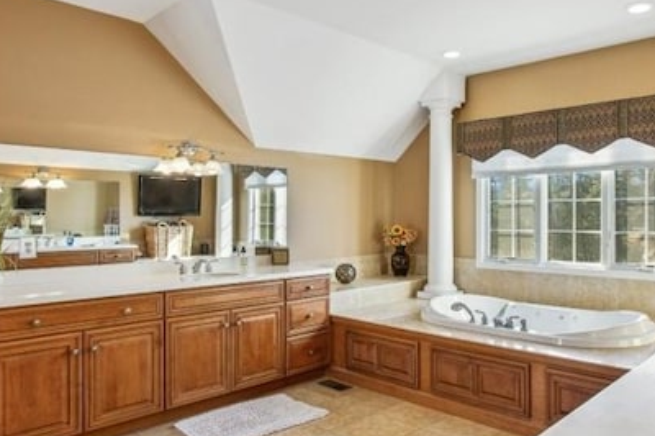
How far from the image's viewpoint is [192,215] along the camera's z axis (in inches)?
167

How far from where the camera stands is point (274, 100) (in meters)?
4.22

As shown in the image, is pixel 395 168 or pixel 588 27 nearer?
pixel 588 27

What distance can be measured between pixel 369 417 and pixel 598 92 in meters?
2.99

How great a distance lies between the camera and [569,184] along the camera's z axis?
427cm

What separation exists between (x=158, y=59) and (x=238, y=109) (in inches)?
24.6

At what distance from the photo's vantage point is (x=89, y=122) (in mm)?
3753

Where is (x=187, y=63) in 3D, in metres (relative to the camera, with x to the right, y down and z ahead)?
(-0.98, -1.11, 4.04)

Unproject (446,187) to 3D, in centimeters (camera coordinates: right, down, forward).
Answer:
(111, -28, 480)

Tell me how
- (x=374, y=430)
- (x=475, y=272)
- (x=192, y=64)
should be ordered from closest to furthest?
(x=374, y=430) < (x=192, y=64) < (x=475, y=272)

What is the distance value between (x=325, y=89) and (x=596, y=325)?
2786mm

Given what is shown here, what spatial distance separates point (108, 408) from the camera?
326cm

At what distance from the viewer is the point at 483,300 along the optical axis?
4.42 m

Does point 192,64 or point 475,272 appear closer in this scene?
point 192,64

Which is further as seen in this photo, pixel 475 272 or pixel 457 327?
pixel 475 272

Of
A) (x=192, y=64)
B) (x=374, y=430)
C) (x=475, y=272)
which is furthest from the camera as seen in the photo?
(x=475, y=272)

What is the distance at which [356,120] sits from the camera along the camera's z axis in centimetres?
480

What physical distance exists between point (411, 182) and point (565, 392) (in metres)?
2.88

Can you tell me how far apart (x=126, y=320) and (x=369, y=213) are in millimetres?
2678

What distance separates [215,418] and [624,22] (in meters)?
3.79

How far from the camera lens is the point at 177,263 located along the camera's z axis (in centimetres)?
413

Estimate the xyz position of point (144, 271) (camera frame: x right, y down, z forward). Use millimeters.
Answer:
(-1278, 384, 4029)

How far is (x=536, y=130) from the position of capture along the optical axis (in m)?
4.27
